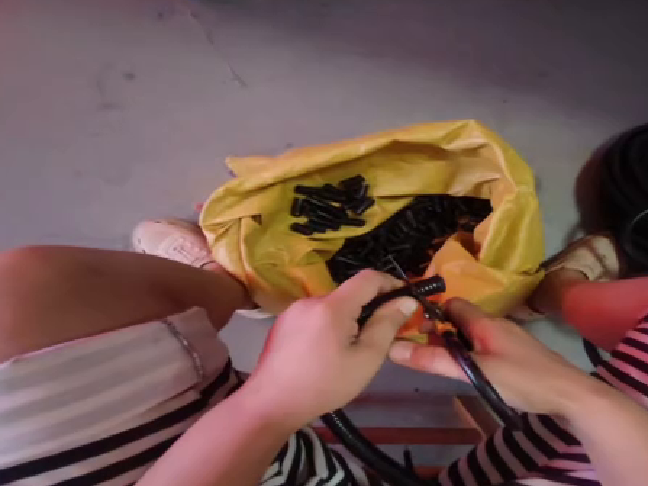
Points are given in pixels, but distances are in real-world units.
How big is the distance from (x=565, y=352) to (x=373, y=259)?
1.304 feet

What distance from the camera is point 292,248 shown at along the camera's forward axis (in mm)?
660

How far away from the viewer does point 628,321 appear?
38.8 centimetres

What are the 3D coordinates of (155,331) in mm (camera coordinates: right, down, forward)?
(-98, 70, 295)

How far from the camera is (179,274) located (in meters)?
0.429

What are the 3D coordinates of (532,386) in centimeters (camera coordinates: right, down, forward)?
(12.0, 11.1, 24.5)

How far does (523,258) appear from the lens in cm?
59.6

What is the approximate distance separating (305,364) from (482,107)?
739 mm

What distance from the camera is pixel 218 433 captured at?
0.821 feet

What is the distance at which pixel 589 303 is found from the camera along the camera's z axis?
17.87 inches

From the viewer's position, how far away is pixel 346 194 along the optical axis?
2.312 ft

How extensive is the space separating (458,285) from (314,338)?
32.4 centimetres

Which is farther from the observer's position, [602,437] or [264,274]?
[264,274]

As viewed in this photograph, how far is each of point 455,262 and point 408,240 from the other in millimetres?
160

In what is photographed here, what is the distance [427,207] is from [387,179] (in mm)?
88

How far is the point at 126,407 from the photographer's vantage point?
27.0cm

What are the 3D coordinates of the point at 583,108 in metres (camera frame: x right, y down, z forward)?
(0.464, -0.324, 0.777)

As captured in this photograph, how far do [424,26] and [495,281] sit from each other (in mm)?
628

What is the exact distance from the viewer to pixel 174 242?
29.65 inches
